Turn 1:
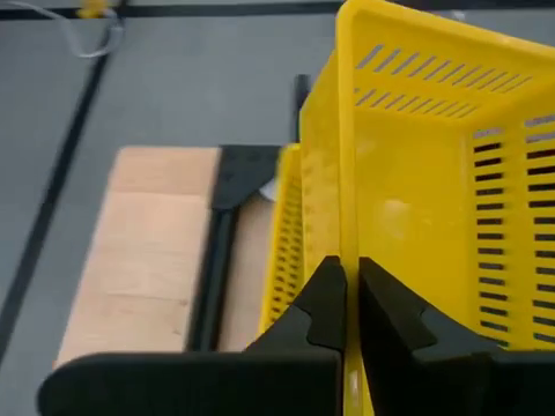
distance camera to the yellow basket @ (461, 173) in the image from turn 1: 18.4 centimetres.
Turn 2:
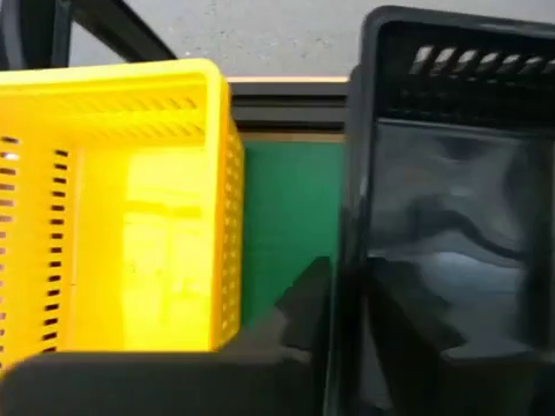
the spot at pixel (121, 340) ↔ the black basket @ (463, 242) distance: 17.7 centimetres.
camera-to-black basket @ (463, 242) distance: 16.1 centimetres.
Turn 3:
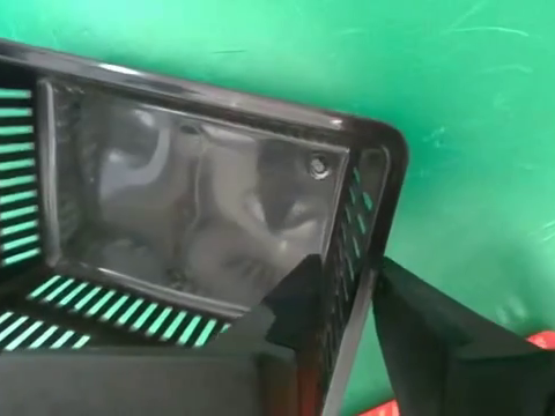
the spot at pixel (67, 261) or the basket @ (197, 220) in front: The basket @ (197, 220).
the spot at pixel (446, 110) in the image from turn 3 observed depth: 12.6 centimetres.
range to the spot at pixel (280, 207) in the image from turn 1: 25.8 centimetres.
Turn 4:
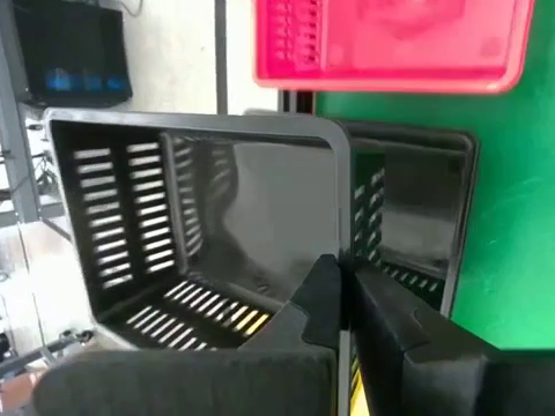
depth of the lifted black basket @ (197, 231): 22.6 centimetres.
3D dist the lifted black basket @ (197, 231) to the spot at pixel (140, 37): 202.3 centimetres.
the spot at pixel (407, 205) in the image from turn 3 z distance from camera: 13.9 centimetres.
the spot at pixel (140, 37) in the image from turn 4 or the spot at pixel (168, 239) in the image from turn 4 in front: The spot at pixel (168, 239) in the image from turn 4.
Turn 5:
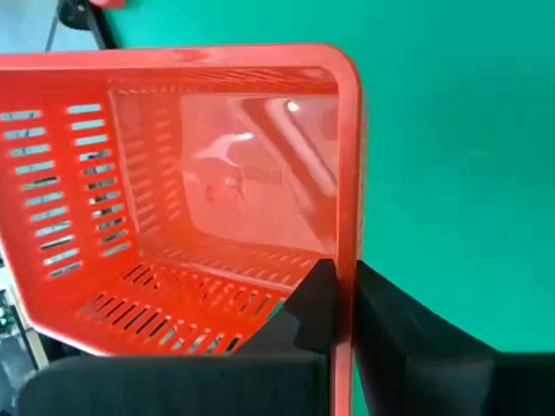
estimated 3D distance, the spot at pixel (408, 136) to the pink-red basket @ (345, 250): 19.8 centimetres.
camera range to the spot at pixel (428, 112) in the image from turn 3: 12.7 centimetres.
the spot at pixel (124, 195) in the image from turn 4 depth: 21.3 centimetres.
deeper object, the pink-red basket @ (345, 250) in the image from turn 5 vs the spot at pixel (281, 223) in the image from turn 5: The spot at pixel (281, 223) in the image from turn 5.
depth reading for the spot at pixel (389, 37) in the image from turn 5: 25.4 centimetres.
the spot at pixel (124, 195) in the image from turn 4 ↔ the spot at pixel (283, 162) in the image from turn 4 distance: 10.0 centimetres.
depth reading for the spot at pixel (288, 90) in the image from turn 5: 15.7 centimetres.
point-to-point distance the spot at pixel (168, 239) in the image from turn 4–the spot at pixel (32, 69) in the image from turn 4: 196.2 centimetres.
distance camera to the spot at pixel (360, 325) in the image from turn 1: 8.9 centimetres.
